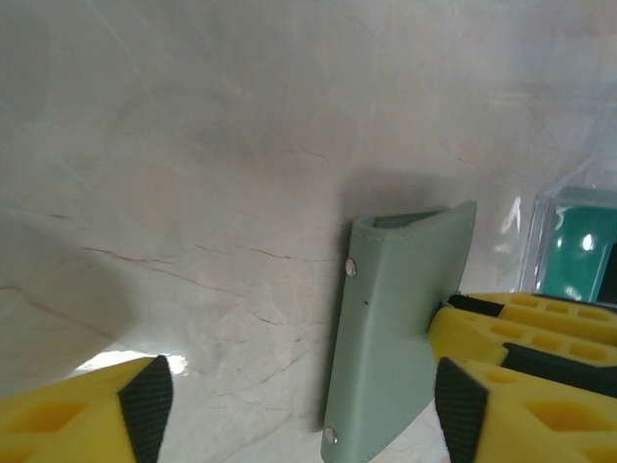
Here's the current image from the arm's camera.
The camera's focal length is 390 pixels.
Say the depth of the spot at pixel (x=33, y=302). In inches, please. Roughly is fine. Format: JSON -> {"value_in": 3}
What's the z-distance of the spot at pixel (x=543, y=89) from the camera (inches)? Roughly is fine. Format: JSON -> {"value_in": 8}
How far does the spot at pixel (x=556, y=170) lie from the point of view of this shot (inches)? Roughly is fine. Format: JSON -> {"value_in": 10}
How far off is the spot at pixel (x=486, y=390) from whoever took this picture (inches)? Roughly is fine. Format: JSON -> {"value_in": 3}
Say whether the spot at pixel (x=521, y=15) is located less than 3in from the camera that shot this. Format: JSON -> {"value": false}
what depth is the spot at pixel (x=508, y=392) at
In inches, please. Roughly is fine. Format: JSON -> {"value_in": 3}
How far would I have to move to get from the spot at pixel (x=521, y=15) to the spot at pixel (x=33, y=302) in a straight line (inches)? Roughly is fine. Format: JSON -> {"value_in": 8}
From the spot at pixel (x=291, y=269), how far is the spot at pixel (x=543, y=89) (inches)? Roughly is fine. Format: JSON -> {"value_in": 7}
